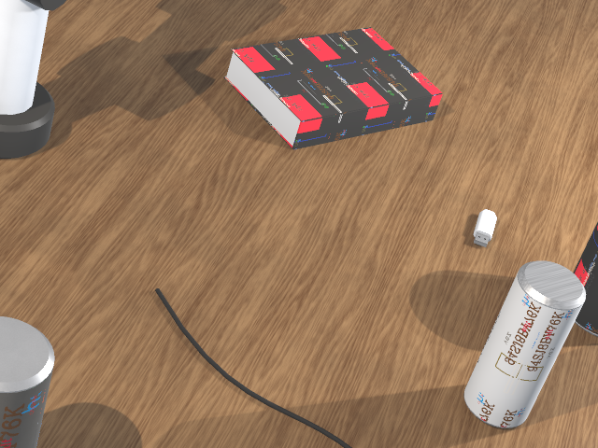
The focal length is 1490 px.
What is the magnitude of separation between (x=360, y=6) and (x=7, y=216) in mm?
572

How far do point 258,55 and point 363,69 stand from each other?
0.11 meters

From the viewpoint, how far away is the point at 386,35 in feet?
5.24

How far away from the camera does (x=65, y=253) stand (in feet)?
3.91

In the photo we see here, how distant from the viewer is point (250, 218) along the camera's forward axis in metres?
1.29

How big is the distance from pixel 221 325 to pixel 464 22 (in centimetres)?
63.0

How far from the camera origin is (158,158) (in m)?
1.32

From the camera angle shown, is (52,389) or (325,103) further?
(325,103)

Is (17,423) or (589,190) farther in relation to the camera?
(589,190)

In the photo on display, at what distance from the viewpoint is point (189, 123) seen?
4.512ft

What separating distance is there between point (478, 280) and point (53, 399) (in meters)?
0.41

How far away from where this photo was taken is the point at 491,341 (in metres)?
1.13

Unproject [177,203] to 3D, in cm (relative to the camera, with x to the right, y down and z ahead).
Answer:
(-10.4, -1.8, 127.8)

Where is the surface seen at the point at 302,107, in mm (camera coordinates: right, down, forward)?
(3, -108, 1383)

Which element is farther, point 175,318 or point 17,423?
point 175,318

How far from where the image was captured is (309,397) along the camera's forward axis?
113.3 cm

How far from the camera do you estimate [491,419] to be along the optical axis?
115.0cm

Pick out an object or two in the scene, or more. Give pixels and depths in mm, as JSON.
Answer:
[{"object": "plug", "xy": [484, 227], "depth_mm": 1347}]
